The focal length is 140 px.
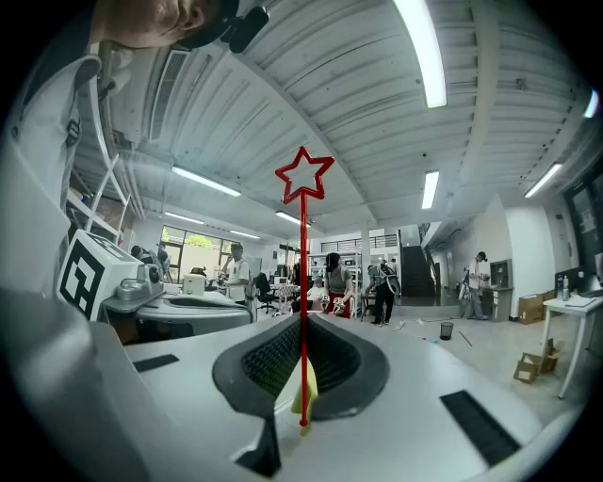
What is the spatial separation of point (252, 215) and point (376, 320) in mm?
4515

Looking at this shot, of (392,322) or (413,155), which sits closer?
(413,155)

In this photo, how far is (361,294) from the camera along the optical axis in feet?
12.928

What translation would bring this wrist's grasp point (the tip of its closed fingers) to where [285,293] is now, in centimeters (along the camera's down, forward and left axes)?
(162.5, 437.0, 59.2)

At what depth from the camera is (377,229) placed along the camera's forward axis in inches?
168.80

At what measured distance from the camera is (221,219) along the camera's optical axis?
4424 mm

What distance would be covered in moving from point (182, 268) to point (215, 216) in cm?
272.7

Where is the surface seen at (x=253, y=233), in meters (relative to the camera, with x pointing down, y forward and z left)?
(-0.320, 5.547, 1.987)

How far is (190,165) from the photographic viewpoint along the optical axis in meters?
2.049

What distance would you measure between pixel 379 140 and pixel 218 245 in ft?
21.222

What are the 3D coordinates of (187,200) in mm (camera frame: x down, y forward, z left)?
(-1154, 3281, 3273)

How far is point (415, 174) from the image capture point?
210.0cm

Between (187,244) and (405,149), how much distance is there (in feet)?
23.513

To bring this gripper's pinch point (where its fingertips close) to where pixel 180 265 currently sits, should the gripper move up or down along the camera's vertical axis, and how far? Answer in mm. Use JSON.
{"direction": "down", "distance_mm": 862}

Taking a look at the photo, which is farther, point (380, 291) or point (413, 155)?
point (380, 291)

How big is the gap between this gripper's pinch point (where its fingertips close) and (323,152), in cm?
212.9

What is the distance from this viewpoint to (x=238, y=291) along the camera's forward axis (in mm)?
1887

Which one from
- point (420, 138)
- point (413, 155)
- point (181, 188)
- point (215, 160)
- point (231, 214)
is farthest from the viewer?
point (231, 214)

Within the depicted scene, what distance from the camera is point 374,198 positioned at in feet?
10.225

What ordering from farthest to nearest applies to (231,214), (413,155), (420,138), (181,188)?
(231,214) → (181,188) → (413,155) → (420,138)

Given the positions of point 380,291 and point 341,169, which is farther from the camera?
point 380,291

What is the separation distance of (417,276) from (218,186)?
27.418ft

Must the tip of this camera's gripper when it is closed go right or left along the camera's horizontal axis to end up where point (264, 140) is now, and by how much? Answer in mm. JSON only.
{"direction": "left", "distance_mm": 553}

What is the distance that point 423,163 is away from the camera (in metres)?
1.797

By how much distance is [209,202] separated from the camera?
3.452 metres

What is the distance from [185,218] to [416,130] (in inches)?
228.57

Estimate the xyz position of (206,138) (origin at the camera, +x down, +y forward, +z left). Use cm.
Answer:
(-152.4, 159.3, 142.5)
